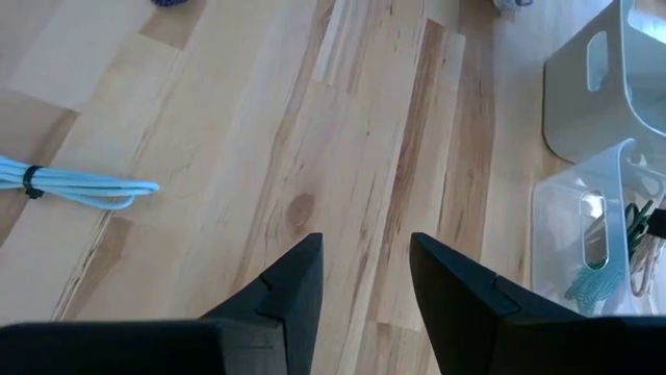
Input: How much approach distance remains between the fingertips and the white bin near column 605, row 95? Measure in centimeters.
Output: 18.7 cm forward.
Input: Determine the lateral and vertical displacement of the end effector required to align it with the white bin near column 605, row 95 in the gripper frame. Measure in centimeters.
Output: Slide 20.5 cm right and 3.1 cm up.
